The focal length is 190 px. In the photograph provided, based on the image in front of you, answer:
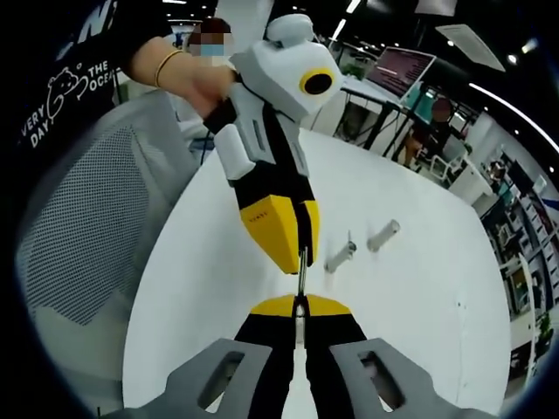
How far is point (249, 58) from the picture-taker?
91 mm

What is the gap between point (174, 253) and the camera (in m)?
0.20

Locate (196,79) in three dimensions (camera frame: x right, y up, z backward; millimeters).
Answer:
(-82, 114, -112)

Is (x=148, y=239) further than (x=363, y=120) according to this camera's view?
No

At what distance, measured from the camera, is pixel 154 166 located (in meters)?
0.22

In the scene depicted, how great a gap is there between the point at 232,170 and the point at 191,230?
0.552ft

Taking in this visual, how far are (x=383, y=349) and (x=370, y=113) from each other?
2298mm

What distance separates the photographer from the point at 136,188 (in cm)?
19.8

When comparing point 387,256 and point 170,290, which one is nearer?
point 170,290

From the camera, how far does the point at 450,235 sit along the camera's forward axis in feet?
1.28

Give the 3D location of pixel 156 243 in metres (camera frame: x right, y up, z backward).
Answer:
(-0.179, -0.040, -0.195)

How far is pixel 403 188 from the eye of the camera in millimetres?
451

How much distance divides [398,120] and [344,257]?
76.47 inches

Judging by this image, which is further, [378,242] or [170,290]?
[378,242]

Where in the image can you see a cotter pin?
(301, 275)

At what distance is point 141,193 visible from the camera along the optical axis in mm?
212

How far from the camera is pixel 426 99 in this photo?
3.551 feet

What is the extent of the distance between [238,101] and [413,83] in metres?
0.59
